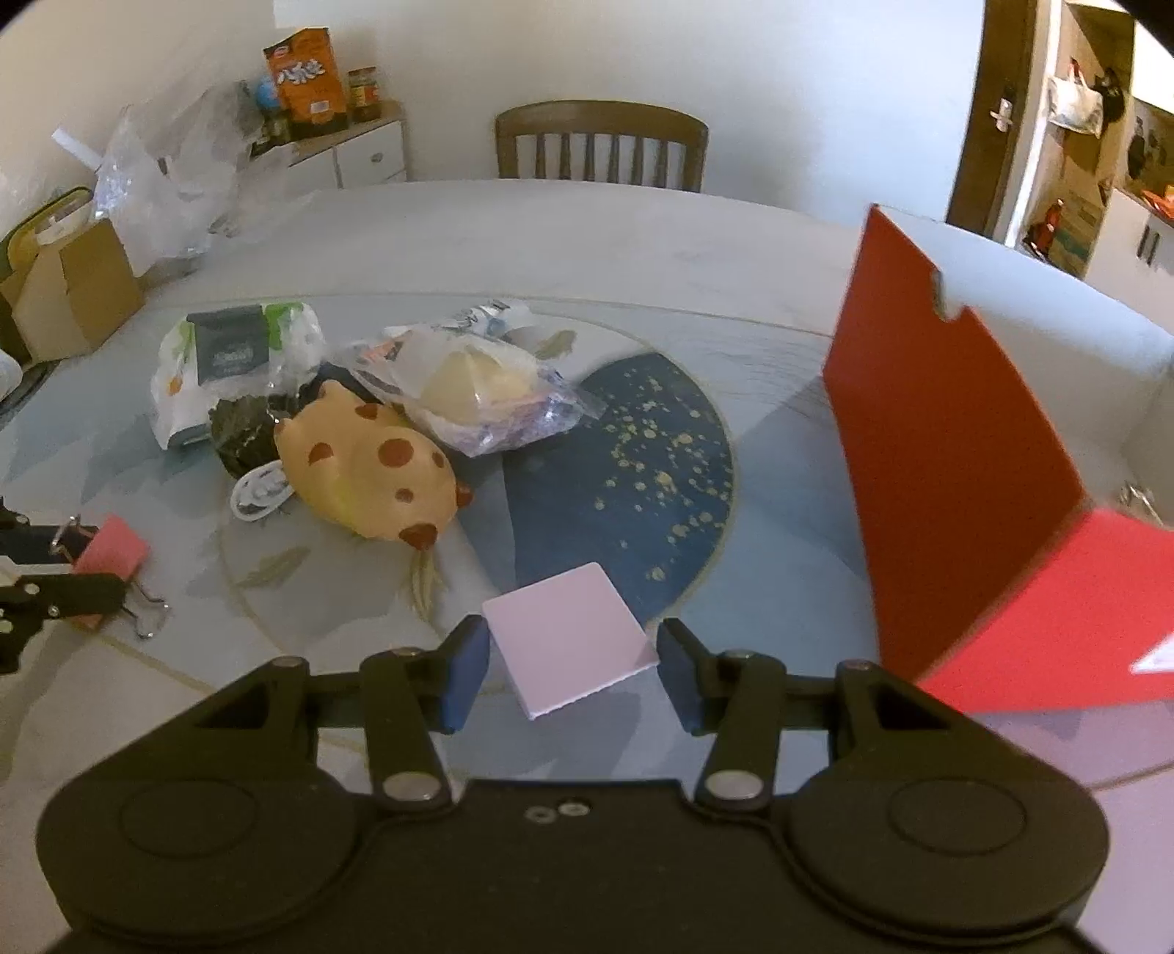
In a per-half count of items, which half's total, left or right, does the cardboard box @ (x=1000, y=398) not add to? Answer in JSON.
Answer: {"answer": "left"}
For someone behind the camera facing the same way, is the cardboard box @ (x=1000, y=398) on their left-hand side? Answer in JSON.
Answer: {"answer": "no"}
